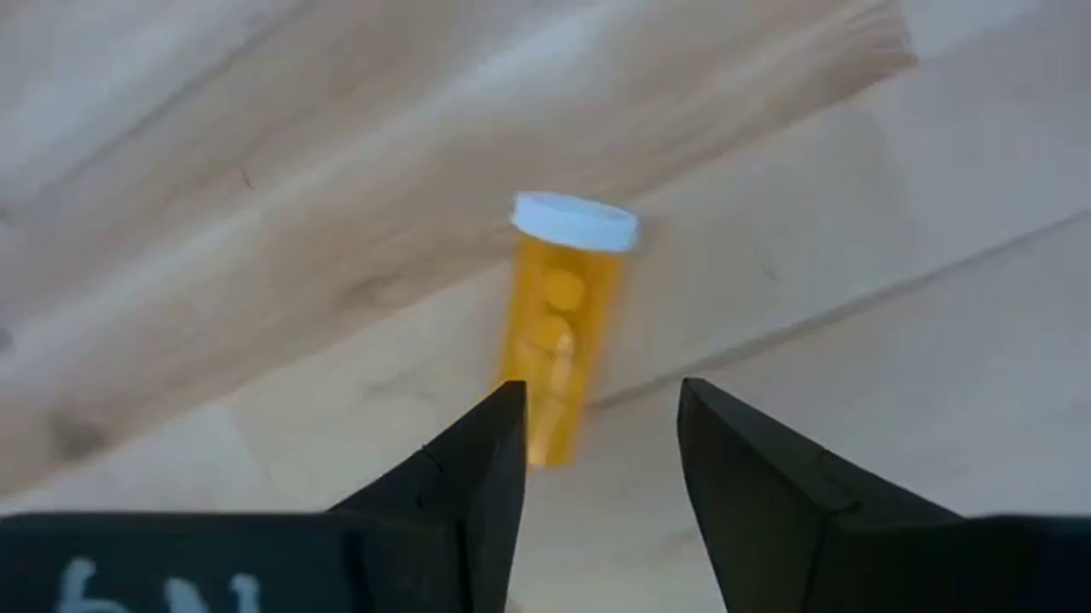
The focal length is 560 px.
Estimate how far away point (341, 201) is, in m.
0.148
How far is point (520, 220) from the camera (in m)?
0.136
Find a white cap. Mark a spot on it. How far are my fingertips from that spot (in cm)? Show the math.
Where the fingertips would meet: pixel (607, 403), depth ≈ 10.9 cm
White cap: pixel (575, 222), depth ≈ 13.0 cm
Ahead = object depth - fingertip depth = 13.0 - 10.9 = 2.1 cm
Right of the fingertips ≈ -0.5 cm
Down from the fingertips ≈ -3.9 cm
Straight-line distance = sqrt(ahead^2 + right^2 + down^2) = sqrt(2.1^2 + (-0.5)^2 + (-3.9)^2) = 4.5 cm
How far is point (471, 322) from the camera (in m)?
0.151
